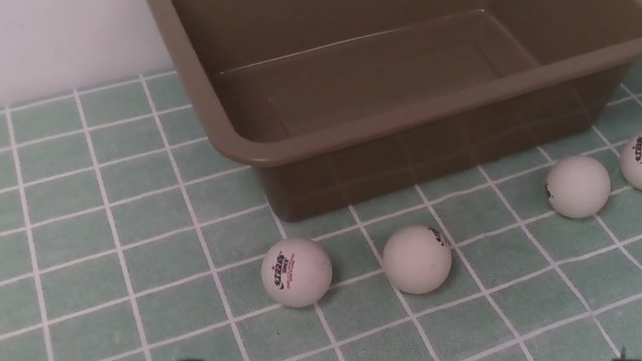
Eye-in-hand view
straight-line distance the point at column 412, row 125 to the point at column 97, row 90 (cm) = 28
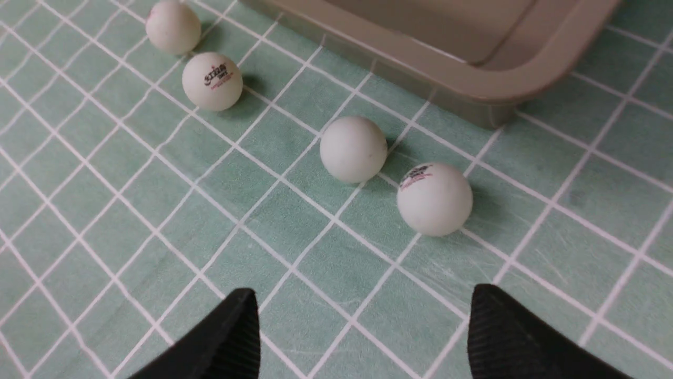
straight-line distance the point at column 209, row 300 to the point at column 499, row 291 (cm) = 22
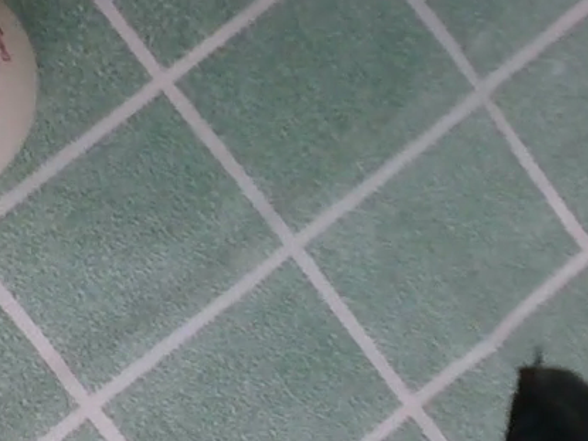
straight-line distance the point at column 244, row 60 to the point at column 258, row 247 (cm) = 4
